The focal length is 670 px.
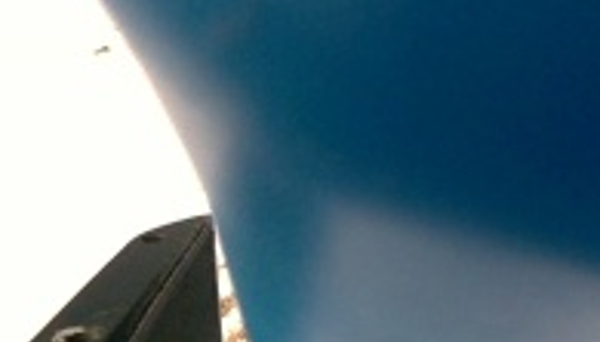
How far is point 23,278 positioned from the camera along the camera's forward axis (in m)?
0.208

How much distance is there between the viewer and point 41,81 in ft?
0.889

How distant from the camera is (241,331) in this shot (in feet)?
0.617

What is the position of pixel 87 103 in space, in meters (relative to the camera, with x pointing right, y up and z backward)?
(-0.077, 0.024, -0.260)

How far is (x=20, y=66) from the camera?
0.279m

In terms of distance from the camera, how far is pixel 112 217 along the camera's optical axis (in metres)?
0.221

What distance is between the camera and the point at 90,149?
0.243m

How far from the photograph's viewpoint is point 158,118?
0.250 meters

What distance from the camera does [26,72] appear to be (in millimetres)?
276

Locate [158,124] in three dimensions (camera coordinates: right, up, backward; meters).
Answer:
(-0.049, 0.016, -0.249)

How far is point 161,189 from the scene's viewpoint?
0.227m
